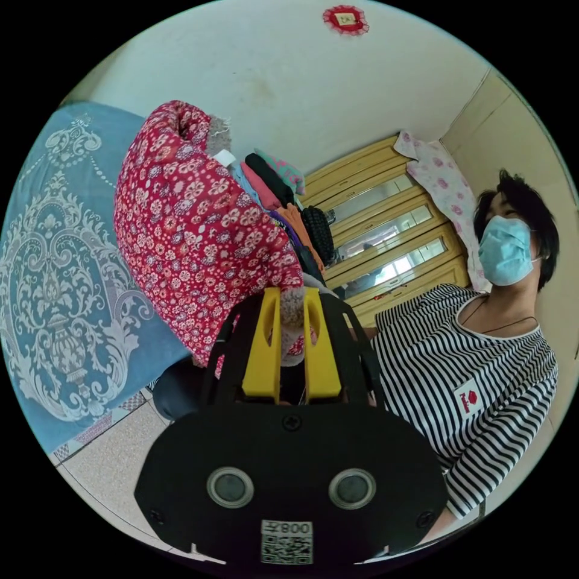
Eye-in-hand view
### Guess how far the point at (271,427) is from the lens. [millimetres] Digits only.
45

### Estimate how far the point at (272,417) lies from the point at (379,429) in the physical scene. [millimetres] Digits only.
37

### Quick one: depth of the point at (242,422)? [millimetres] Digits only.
46

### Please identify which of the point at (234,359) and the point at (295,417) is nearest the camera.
point at (295,417)

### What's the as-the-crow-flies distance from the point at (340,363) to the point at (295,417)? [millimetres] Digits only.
34

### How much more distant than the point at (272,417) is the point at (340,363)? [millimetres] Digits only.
25

